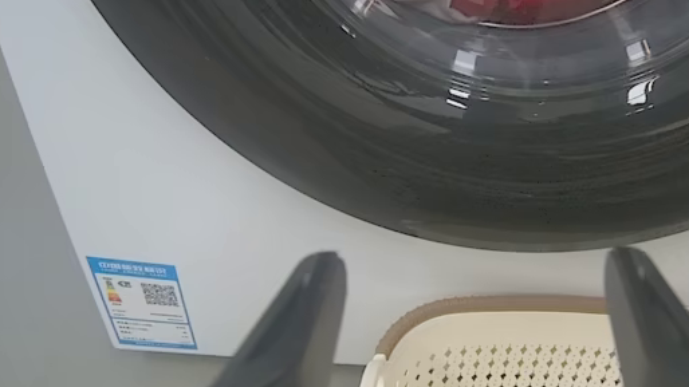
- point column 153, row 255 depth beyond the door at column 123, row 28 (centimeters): 16.8
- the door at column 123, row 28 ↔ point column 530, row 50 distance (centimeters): 23.3
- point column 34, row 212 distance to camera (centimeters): 75.7
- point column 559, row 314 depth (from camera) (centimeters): 48.9
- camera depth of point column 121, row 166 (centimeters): 47.6
